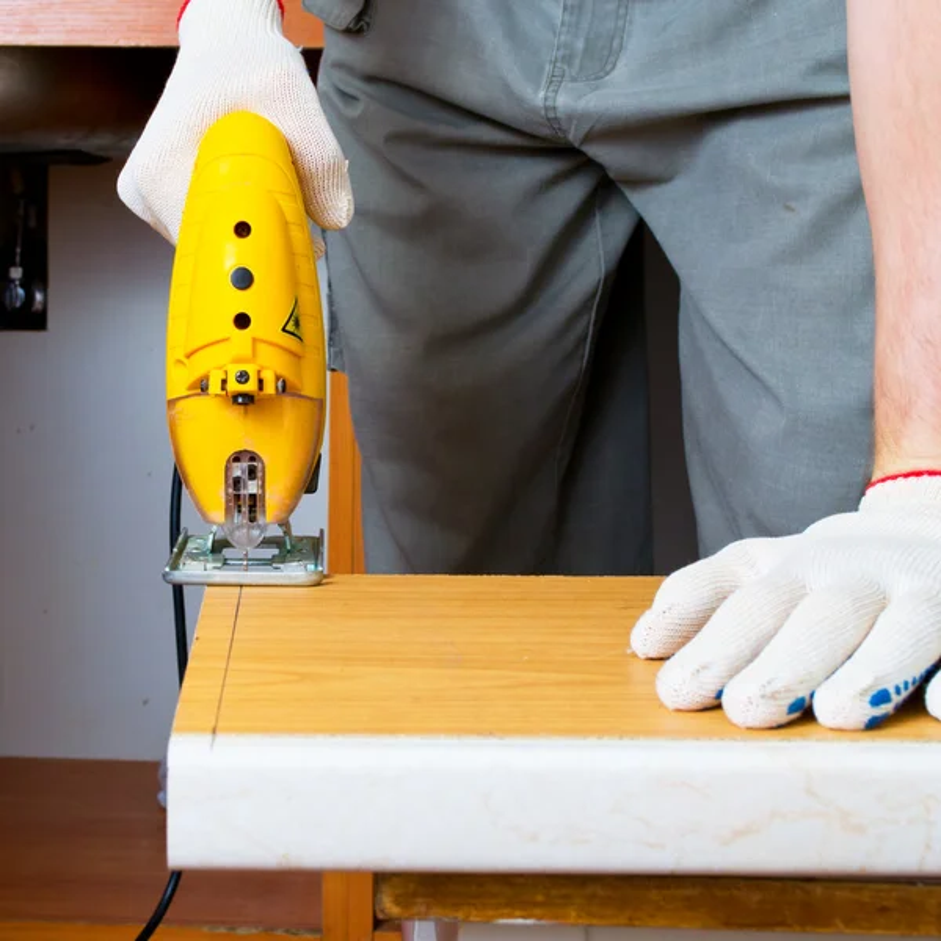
The yellow jigsaw width (m)? Tell me briefly.
0.069 metres, roughly.
Tell me the actual length of the yellow jigsaw. I need it in m. Tell me briefly.
Roughly 0.210 metres at its longest.
